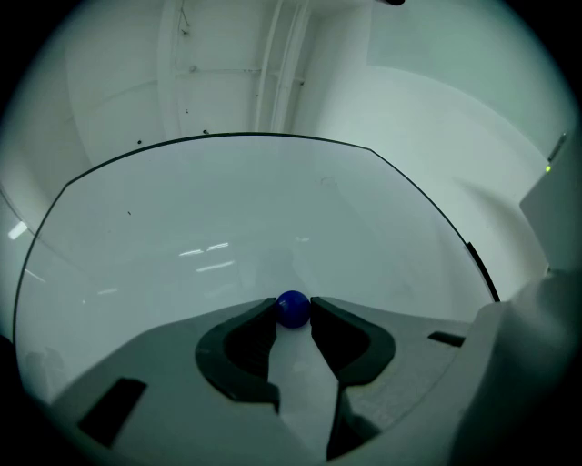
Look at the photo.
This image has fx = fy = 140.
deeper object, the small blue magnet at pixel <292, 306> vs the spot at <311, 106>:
the spot at <311, 106>
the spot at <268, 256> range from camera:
130 millimeters
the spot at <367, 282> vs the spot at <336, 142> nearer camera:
the spot at <367, 282>
